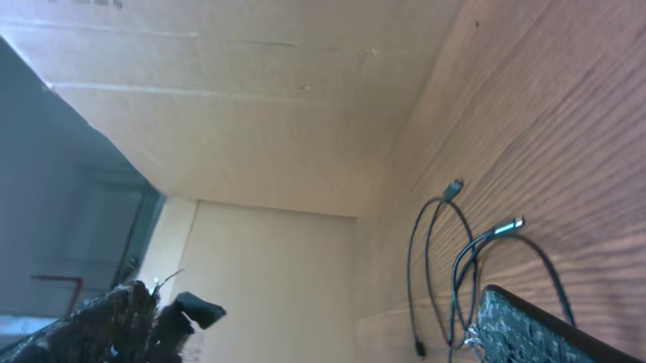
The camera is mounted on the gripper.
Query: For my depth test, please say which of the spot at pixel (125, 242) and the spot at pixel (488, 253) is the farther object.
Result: the spot at pixel (125, 242)
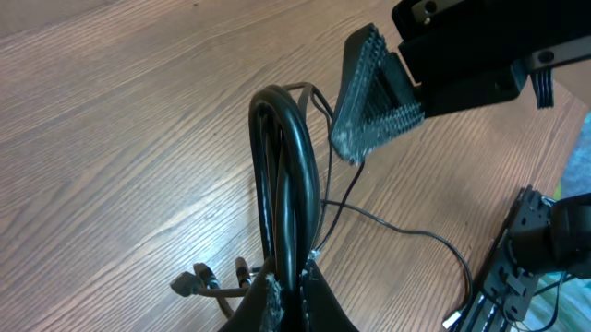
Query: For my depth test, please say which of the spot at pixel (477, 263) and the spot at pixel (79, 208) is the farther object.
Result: the spot at pixel (477, 263)
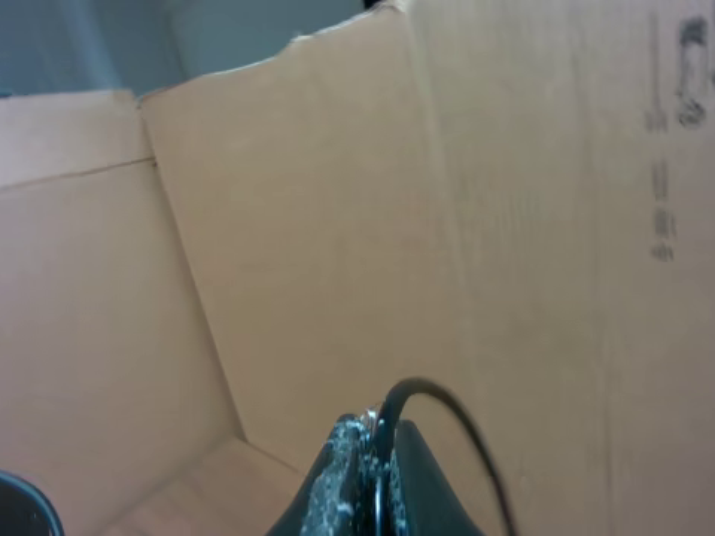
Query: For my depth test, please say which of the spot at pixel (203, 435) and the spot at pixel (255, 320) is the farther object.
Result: the spot at pixel (203, 435)
